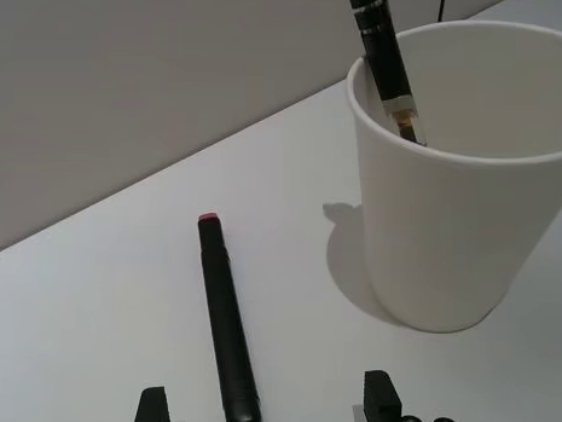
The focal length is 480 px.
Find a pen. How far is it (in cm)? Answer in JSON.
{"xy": [233, 364], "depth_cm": 20.4}
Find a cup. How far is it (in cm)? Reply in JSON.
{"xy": [520, 102], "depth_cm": 18.5}
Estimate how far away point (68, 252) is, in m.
0.28
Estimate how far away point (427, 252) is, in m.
0.17
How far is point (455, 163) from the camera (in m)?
0.13
